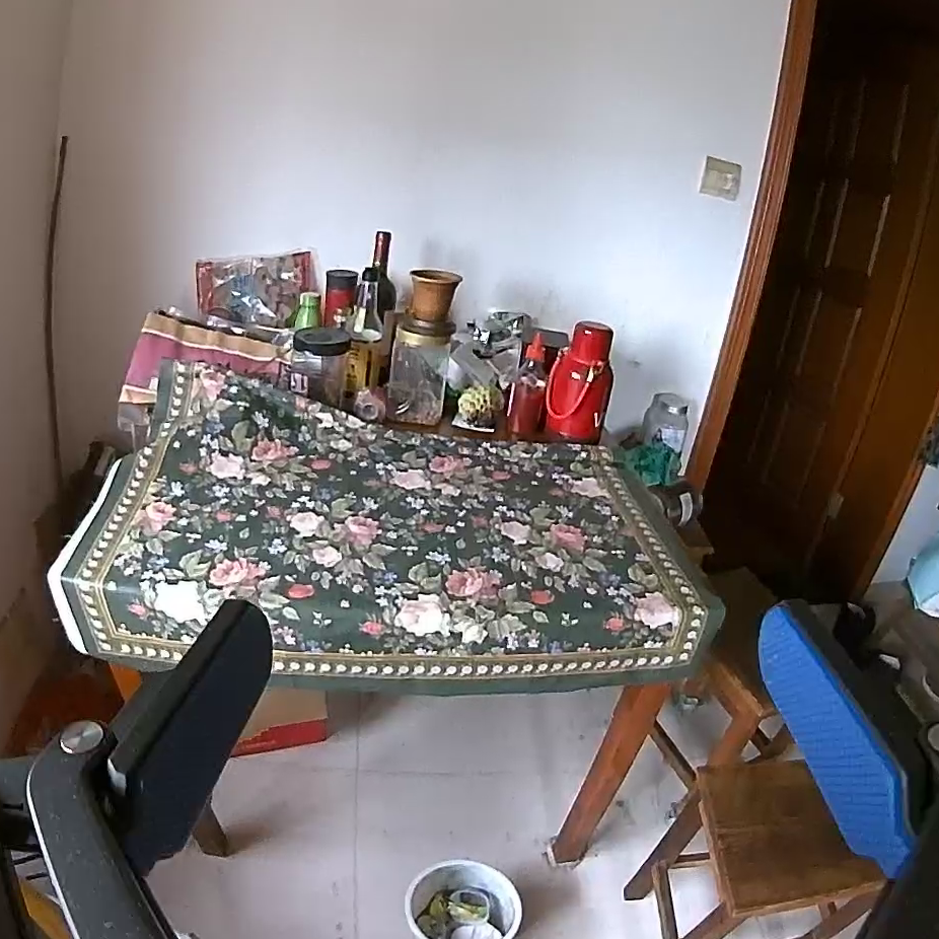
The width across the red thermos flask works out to 10.3 centimetres.
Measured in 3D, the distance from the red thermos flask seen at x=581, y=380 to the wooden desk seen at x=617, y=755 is 59.0 centimetres.
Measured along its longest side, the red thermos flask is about 19.7 centimetres.
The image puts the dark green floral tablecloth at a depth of 70.2 centimetres.
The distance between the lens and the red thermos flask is 99.5 centimetres.
